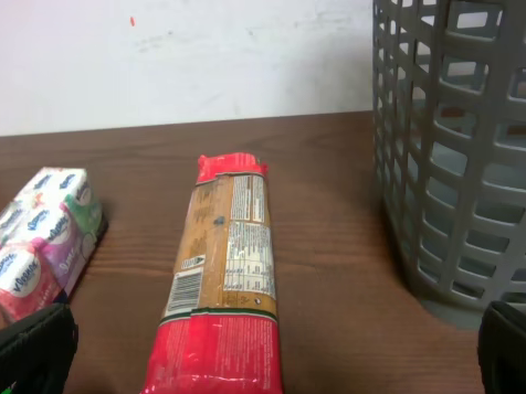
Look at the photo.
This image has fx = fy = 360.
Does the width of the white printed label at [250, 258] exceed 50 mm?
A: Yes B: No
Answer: B
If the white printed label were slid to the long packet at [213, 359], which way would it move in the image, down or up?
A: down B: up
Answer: A
